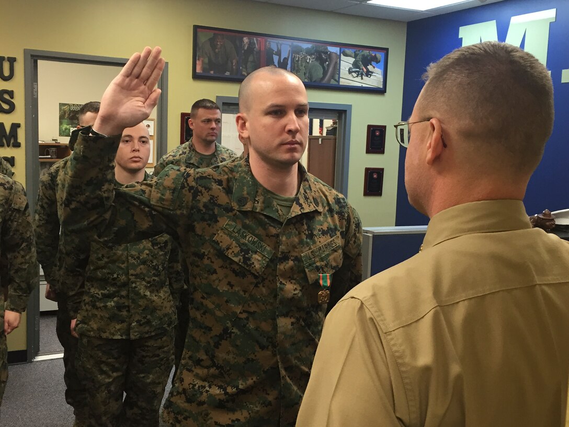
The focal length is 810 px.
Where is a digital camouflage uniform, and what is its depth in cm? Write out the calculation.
Location: (59, 279)
Edge pixels: (70, 138), (77, 418)
Size in pixels = sqrt((77 - 70)**2 + (418 - 138)**2) = 280 px
Physical size ~ 133.7 cm
Depth = focal length * physical size / size in pixels = 810 * 133.7 / 280 = 386.8 cm
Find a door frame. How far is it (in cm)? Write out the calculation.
Location: (33, 151)
Edge pixels: (18, 360), (86, 56)
Size in pixels = sqrt((86 - 18)**2 + (360 - 56)**2) = 312 px
Physical size ~ 188.9 cm
Depth = focal length * physical size / size in pixels = 810 * 188.9 / 312 = 490.4 cm
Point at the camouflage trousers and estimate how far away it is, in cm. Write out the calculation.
Location: (69, 361)
Edge pixels: (58, 296), (80, 418)
Size in pixels = sqrt((80 - 58)**2 + (418 - 296)**2) = 124 px
Physical size ~ 61.4 cm
Depth = focal length * physical size / size in pixels = 810 * 61.4 / 124 = 401.1 cm
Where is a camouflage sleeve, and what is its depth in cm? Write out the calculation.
Location: (19, 251)
Edge pixels: (16, 182), (21, 311)
Size in pixels = sqrt((21 - 16)**2 + (311 - 182)**2) = 129 px
Physical size ~ 55.9 cm
Depth = focal length * physical size / size in pixels = 810 * 55.9 / 129 = 351.0 cm
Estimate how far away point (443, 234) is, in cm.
226.0
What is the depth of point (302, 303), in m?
2.866
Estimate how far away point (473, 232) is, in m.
2.242
